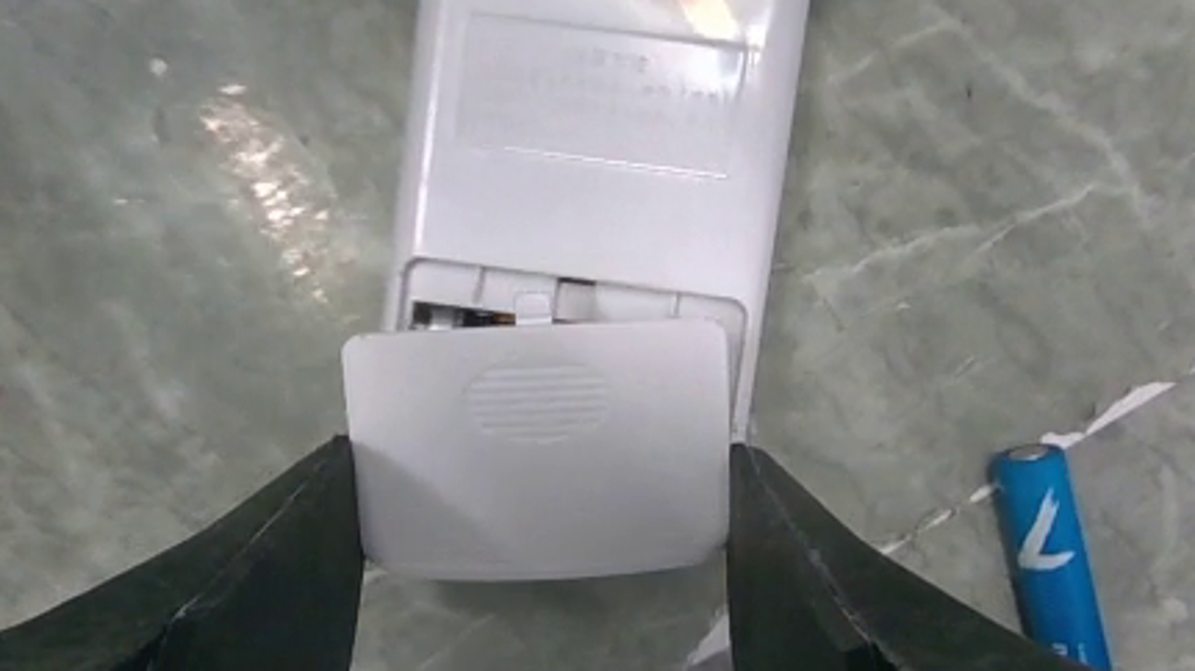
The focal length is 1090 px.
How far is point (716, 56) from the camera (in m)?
0.15
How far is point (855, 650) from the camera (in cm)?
7.9
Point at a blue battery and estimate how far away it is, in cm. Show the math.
Pixel: (1038, 500)
Edges: (1012, 569), (1085, 553)
Size in the image = sqrt((1085 - 1012)^2 + (569 - 553)^2) = 75 px
Physical size: about 1.1 cm
Depth = focal length * physical size / size in the image = 1090 * 1.1 / 75 = 16.0 cm
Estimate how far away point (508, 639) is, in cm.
17.6
